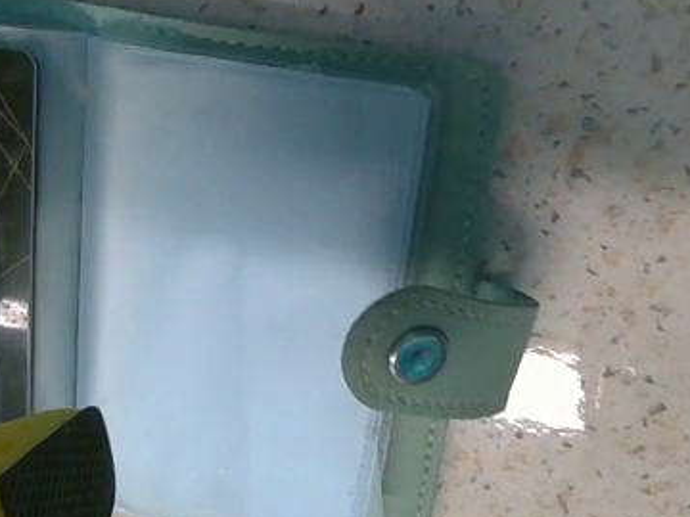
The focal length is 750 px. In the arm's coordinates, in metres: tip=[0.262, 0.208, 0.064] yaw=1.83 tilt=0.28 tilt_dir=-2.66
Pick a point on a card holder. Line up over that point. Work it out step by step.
Card holder: at (424, 347)
Where the gripper would land: (423, 365)
Error right in the picture: about 0.000 m
Error up in the picture: about 0.003 m
Picture right, in the arm's axes = (cos(yaw), sin(yaw)) = (cos(1.83), sin(1.83)) = (-0.256, 0.967)
Picture up, in the arm's axes = (-sin(yaw), cos(yaw)) = (-0.967, -0.256)
Move = error right * picture right + error up * picture up = 0.000 * (-0.256, 0.967) + 0.003 * (-0.967, -0.256) = (-0.003, -0.001) m
Target = tip + move = (0.262, 0.208) + (-0.003, -0.001) = (0.259, 0.207) m
Distance to move = sqrt((-0.003)^2 + (-0.001)^2) = 0.003 m
Lined up before moving (within 0.02 m)? 0.003 < 0.02, so yes
